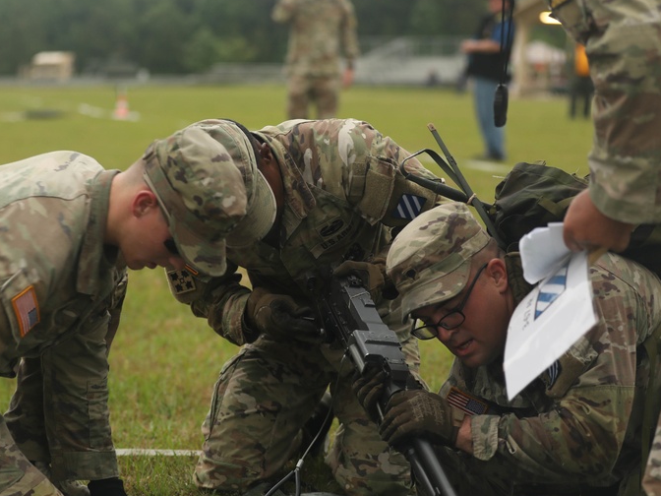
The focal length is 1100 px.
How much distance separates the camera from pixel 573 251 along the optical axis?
2.86 metres

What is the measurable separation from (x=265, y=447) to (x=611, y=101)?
2.52 meters

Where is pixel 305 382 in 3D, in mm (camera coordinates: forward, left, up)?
(4807, 110, -587)

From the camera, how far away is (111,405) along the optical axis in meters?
5.51

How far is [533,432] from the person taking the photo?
3.48 m

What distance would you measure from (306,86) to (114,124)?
10.3m

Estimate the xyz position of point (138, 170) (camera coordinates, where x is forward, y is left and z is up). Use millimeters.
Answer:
(3243, 569, 229)

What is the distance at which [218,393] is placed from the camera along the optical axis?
4883mm

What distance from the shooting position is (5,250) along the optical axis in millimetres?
3031

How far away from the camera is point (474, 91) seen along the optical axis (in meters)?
15.2

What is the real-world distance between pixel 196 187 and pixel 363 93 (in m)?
48.2

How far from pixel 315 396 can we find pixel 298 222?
3.03 feet

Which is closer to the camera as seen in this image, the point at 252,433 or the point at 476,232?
the point at 476,232

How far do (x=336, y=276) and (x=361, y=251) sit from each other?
0.49 m

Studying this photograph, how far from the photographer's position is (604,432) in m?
3.38

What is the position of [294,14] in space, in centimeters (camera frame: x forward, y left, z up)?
(1746, 57, 369)

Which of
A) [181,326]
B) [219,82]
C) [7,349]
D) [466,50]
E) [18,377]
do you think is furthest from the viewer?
[219,82]

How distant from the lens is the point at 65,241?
10.3 ft

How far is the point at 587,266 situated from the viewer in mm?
2774

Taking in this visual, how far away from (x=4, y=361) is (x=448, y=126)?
70.1 ft

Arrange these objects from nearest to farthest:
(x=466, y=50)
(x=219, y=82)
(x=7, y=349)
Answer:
(x=7, y=349) → (x=466, y=50) → (x=219, y=82)

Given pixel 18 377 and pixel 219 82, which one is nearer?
pixel 18 377

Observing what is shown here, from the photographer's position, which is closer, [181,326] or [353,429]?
[353,429]
